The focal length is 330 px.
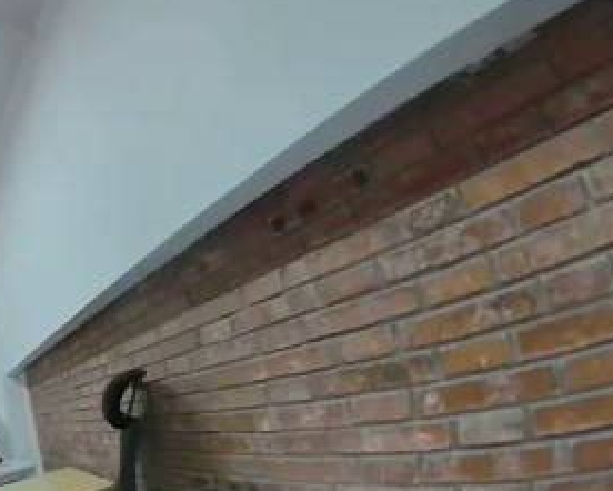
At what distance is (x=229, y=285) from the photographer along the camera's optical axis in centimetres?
78.8

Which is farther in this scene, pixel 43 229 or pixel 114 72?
pixel 43 229

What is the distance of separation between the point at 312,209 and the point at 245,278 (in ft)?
0.697

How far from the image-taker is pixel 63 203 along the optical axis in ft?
3.322

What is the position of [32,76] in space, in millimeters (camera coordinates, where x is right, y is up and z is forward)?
(-1201, 945, 1278)

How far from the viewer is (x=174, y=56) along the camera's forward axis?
2.455 ft

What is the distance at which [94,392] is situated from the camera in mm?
1063

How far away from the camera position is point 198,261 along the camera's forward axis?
84.6 centimetres

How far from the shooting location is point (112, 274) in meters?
0.822

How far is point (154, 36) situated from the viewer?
0.792m

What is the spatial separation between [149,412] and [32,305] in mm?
855

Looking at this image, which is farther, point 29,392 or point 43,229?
point 29,392

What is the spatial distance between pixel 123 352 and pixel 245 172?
0.785 m

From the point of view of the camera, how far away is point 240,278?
0.776m

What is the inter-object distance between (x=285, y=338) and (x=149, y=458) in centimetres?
66.9

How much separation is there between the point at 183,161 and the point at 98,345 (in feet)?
2.752

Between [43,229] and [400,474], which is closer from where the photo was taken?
[400,474]

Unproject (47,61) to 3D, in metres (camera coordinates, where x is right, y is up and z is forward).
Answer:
(-1.008, 0.911, 1.176)

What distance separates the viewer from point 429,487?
0.521 m

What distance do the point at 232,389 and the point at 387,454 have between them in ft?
1.239

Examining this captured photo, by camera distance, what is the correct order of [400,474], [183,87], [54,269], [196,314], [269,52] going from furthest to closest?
[54,269] → [196,314] → [183,87] → [269,52] → [400,474]

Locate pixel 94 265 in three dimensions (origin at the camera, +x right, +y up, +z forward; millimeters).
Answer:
(-613, -34, 871)

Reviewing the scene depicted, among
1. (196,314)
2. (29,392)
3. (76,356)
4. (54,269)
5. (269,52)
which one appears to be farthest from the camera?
(29,392)
